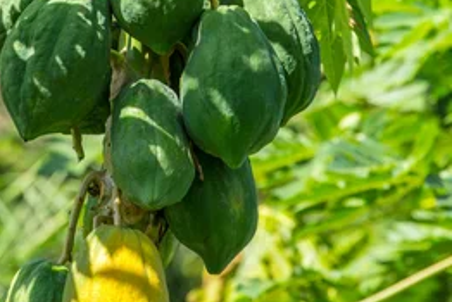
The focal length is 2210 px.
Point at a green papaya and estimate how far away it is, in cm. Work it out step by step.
Position in the image: (232, 87)
Edge pixels: (228, 7), (235, 168)
Apparent span = √((235 − 228)² + (168 − 7)²) = 161 px
Physical span ≈ 14.6 cm
Distance from the camera = focal length × physical span ÷ apparent span = 2210 × 14.6 ÷ 161 = 200.4 cm
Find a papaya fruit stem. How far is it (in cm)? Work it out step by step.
Position in the image: (76, 214)
Edge pixels: (61, 264), (94, 169)
Apparent span = √((94 − 61)² + (264 − 169)²) = 101 px
Physical span ≈ 9.7 cm
Distance from the camera = focal length × physical span ÷ apparent span = 2210 × 9.7 ÷ 101 = 212.2 cm
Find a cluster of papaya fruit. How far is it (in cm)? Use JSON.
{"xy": [138, 85], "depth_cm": 205.2}
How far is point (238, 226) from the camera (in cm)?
205.1
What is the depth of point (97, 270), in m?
1.991
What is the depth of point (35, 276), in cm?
211.5
